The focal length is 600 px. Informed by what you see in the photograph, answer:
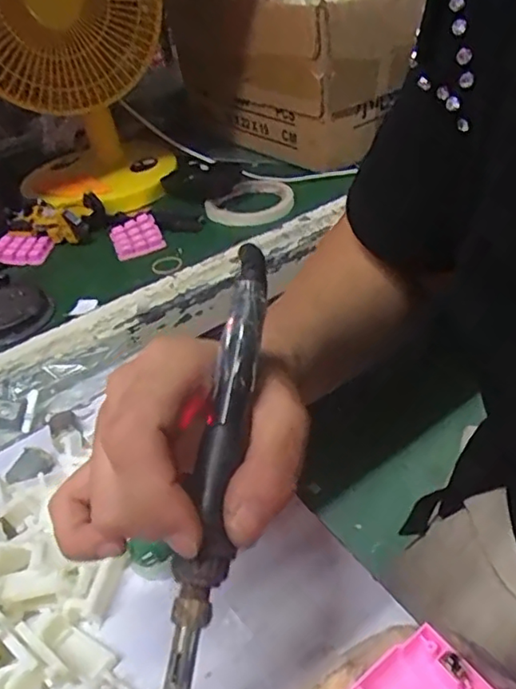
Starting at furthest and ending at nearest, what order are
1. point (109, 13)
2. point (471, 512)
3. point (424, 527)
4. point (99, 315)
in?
point (109, 13) > point (99, 315) > point (424, 527) > point (471, 512)

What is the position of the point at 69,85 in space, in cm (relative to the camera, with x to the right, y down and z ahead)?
(-19.7, -27.1, 63.4)

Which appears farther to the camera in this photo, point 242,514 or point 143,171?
point 143,171

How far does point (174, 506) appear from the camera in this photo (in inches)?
7.44

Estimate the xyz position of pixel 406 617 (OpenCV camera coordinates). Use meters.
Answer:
(0.075, 0.138, 0.297)

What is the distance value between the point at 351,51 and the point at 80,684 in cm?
63.2

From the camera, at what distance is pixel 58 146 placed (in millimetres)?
881

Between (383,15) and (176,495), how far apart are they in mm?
640

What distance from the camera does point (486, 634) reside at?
1.137 feet

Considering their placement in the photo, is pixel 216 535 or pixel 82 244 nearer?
pixel 216 535

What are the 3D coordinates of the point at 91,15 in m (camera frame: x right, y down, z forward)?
(-0.167, -0.332, 0.612)

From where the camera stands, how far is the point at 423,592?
399 millimetres

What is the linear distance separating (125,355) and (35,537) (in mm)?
185

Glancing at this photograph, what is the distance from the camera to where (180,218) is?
67.5 cm

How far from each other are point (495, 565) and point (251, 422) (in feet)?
0.759

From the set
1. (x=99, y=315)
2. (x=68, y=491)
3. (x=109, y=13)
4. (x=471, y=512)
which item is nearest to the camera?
(x=68, y=491)

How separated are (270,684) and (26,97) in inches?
22.91

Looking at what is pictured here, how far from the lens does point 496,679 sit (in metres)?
0.237

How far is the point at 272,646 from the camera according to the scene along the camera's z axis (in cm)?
30.0

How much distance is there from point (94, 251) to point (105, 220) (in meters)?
0.042

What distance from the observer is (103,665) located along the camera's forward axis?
0.298 m

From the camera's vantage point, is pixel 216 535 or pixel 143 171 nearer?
pixel 216 535

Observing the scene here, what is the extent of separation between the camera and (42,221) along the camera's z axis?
0.671 meters
